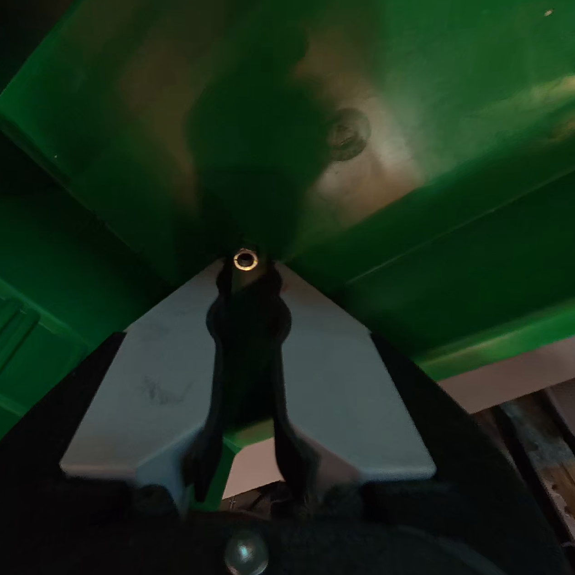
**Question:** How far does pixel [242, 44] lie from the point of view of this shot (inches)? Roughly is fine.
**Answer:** 4 in

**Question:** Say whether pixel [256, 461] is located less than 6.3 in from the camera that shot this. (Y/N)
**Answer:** N

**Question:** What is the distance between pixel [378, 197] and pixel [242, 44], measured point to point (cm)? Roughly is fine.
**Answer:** 7 cm

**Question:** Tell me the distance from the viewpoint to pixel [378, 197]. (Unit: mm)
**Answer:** 140 mm

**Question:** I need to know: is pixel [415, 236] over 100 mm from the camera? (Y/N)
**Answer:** Y

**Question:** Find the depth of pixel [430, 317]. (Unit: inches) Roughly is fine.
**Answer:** 5 in

